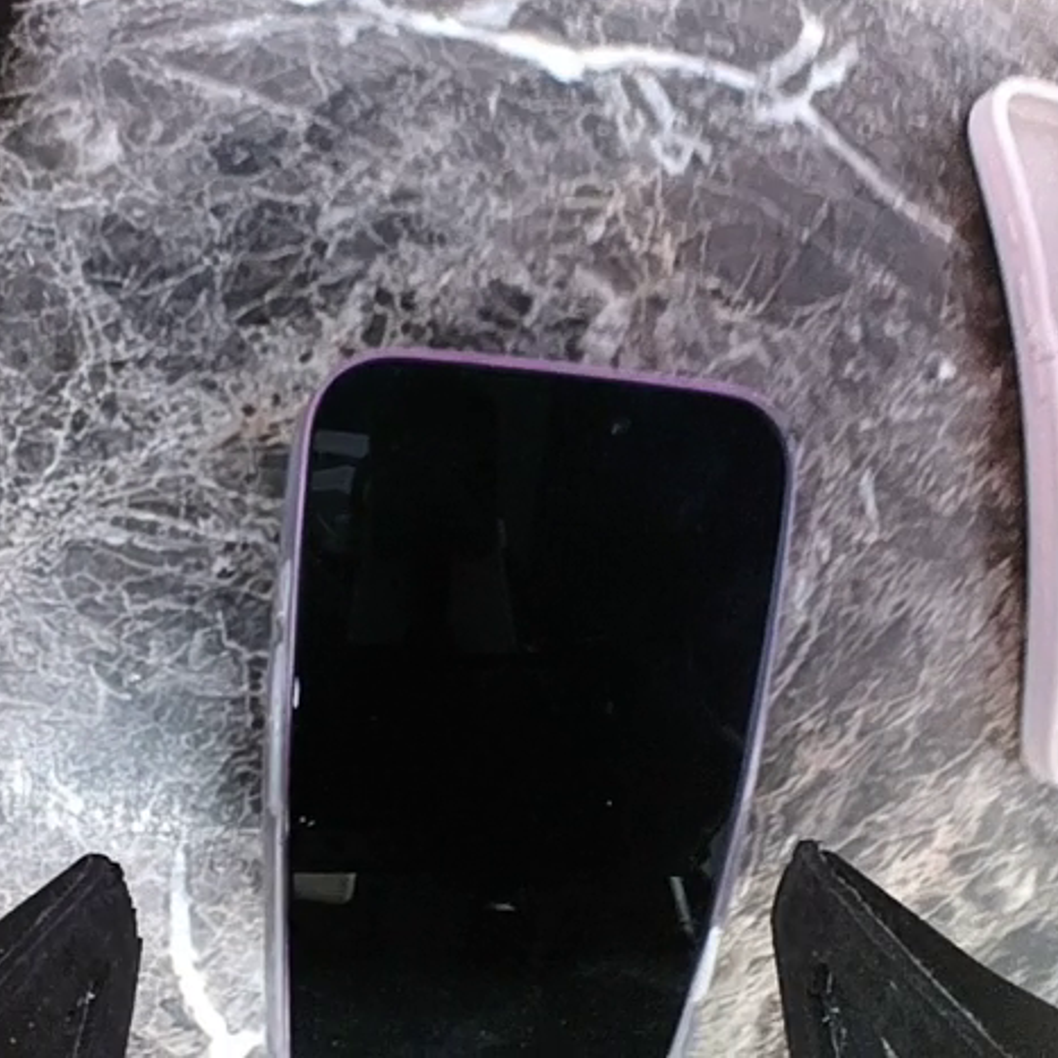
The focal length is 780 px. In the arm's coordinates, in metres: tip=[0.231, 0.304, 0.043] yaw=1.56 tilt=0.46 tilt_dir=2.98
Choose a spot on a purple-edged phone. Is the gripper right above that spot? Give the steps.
Purple-edged phone: pixel (524, 719)
Going straight down, the gripper lands at: (450, 863)
Gap right in the image ~ 0.011 m
Gap up in the image ~ 0.023 m
Image right, in the arm's axes = (cos(yaw), sin(yaw)) = (cos(1.56), sin(1.56)) = (0.011, 1.000)
Image up, in the arm's axes = (-sin(yaw), cos(yaw)) = (-1.000, 0.011)
Move = gap right * image right + gap up * image up = 0.011 * (0.011, 1.000) + 0.023 * (-1.000, 0.011) = (-0.023, 0.011) m
Goal = tip + move = (0.231, 0.304) + (-0.023, 0.011) = (0.208, 0.315) m
Distance to move = sqrt((-0.023)**2 + 0.011**2) = 0.025 m
Lined up (within 0.02 m)? 0.025 >= 0.02, so no
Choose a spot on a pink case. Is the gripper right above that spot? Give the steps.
Pink case: pixel (1050, 429)
Going straight down, the gripper lands at: (450, 863)
Gap right in the image ~ 0.115 m
Gap up in the image ~ 0.068 m
Image right, in the arm's axes = (cos(yaw), sin(yaw)) = (cos(1.56), sin(1.56)) = (0.011, 1.000)
Image up, in the arm's axes = (-sin(yaw), cos(yaw)) = (-1.000, 0.011)
Move = gap right * image right + gap up * image up = 0.115 * (0.011, 1.000) + 0.068 * (-1.000, 0.011) = (-0.067, 0.116) m
Goal = tip + move = (0.231, 0.304) + (-0.067, 0.116) = (0.164, 0.420) m
Distance to move = sqrt((-0.067)**2 + 0.116**2) = 0.134 m
Lined up (within 0.02 m)? 0.134 >= 0.02, so no
